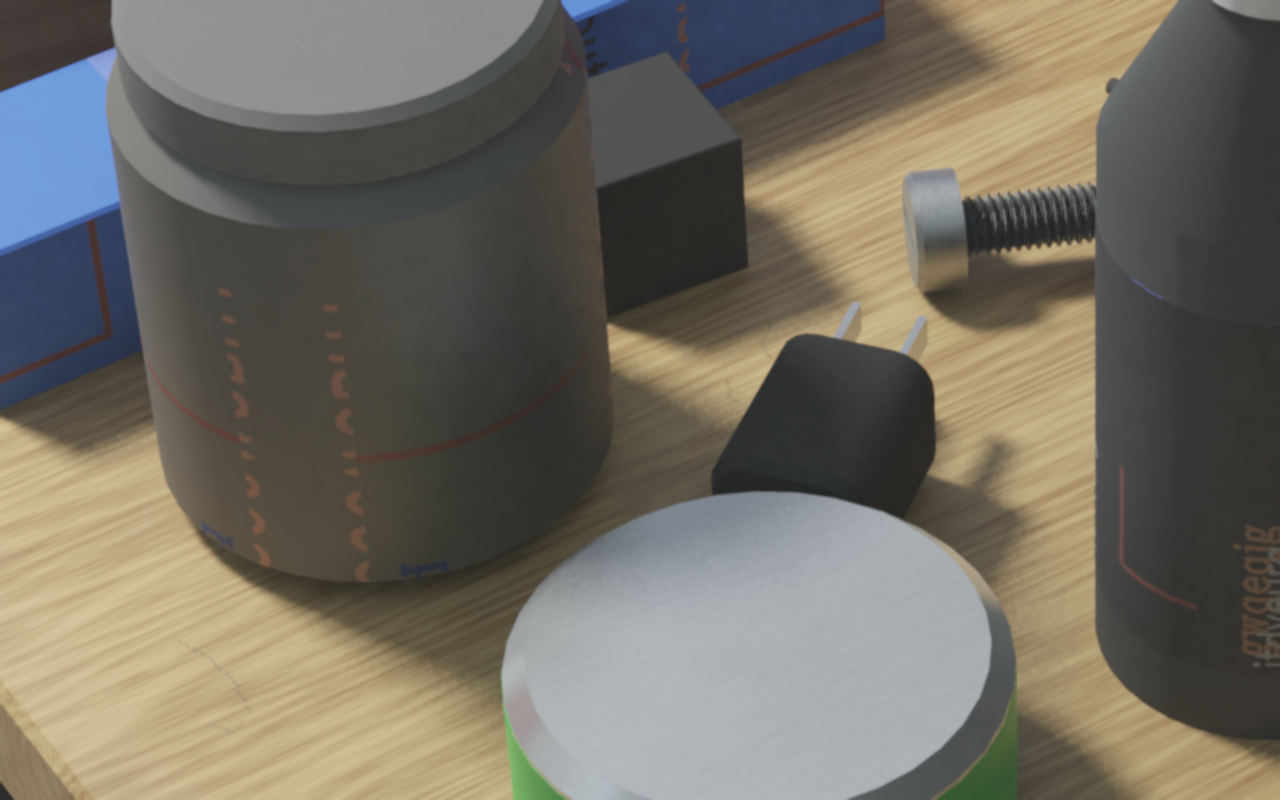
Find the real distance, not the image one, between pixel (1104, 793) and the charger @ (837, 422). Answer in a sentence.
The straight-line distance between pixel (1104, 793) and the charger @ (837, 422) is 3.2 in.
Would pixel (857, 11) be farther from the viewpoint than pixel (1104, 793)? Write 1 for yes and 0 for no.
1
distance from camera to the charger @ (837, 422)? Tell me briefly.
The camera depth at the charger @ (837, 422) is 35.0 in.
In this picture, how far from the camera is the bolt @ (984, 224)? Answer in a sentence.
The distance from the camera to the bolt @ (984, 224) comes out to 37.5 in.
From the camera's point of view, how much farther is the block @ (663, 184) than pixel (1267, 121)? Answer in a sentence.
The depth gap between pixel (1267, 121) and the farther block @ (663, 184) is 6.1 in.
